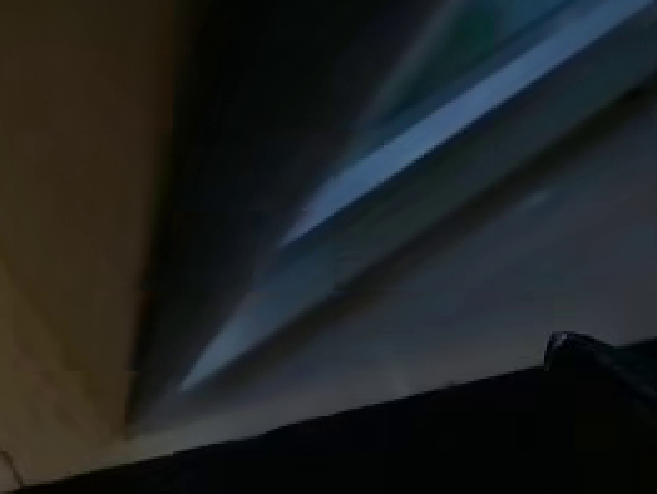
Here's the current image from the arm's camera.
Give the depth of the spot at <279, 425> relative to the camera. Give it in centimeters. 65.8 cm, roughly.
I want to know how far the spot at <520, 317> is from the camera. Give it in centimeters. Estimated at 72.6 cm.
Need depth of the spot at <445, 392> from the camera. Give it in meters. 0.690 m or so.
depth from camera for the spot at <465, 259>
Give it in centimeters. Its depth is about 72.8 cm.
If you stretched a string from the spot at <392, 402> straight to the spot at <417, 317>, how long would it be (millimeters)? Estimated: 64 mm.
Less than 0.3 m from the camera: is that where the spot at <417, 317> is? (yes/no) No.
